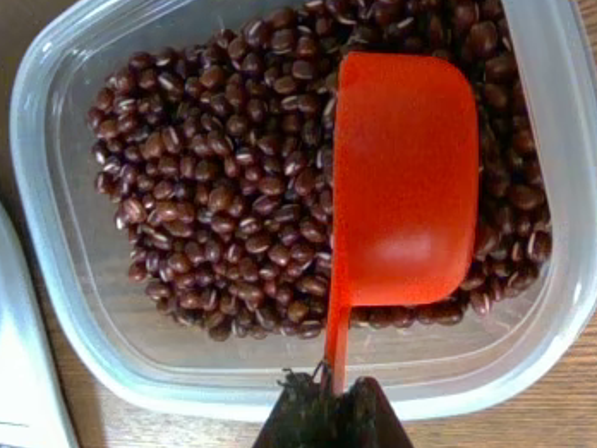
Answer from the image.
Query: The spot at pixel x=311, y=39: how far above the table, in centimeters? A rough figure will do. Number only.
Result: 4
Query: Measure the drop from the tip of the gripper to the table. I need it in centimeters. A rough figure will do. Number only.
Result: 10
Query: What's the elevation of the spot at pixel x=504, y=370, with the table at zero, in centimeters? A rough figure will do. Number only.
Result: 7
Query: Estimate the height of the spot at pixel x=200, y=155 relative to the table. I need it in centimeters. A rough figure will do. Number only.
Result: 5
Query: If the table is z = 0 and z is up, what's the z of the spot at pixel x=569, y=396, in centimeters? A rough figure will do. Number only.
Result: 0
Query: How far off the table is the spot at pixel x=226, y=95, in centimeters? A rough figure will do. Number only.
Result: 5
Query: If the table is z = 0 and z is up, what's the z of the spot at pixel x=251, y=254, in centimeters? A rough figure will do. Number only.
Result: 5
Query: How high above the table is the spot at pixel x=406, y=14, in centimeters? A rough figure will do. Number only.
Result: 4
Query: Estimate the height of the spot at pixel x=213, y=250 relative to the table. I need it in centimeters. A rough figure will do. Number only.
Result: 5
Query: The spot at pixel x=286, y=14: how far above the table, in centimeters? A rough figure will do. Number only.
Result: 5
